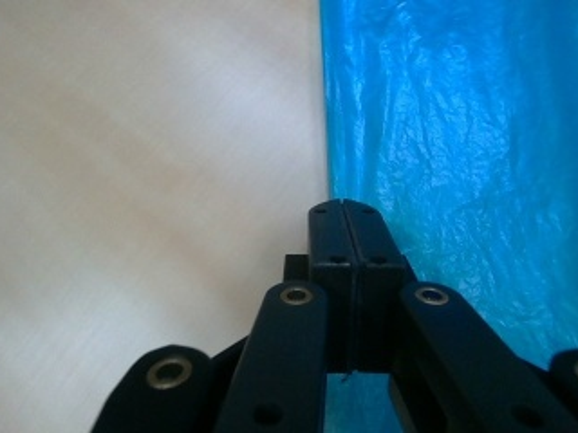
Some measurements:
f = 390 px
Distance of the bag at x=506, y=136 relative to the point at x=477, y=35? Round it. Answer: I'd say 2 inches.
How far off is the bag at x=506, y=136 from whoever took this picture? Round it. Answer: The camera is 6 inches from the bag at x=506, y=136.
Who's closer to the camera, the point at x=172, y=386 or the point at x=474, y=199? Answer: The point at x=172, y=386 is the nearer one.
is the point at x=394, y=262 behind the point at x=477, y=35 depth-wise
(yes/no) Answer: no
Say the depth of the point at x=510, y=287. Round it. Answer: Estimated at 6 inches.
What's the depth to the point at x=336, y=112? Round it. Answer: Close to 7 inches.
